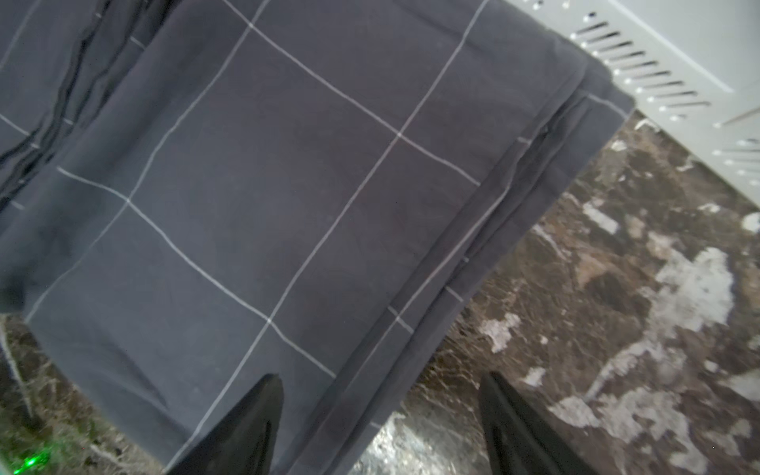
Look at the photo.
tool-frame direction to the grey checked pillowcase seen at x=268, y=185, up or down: Up.
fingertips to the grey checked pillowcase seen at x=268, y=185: 96 millimeters.
